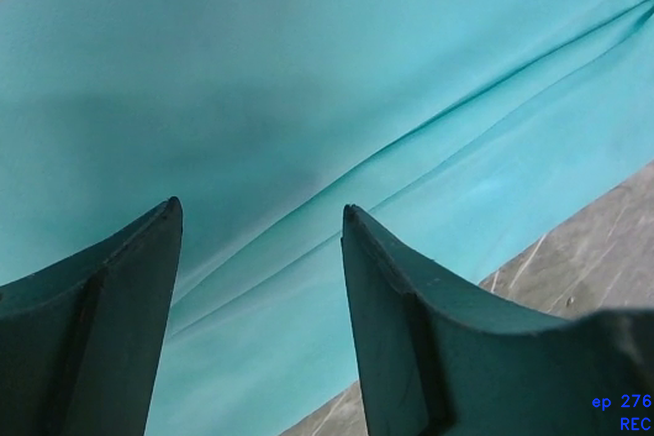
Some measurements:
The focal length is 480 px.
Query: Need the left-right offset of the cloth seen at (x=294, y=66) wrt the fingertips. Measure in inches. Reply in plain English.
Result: About 0.4 in to the right.
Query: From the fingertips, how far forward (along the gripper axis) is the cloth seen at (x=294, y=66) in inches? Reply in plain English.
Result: Looks like 2.1 in.
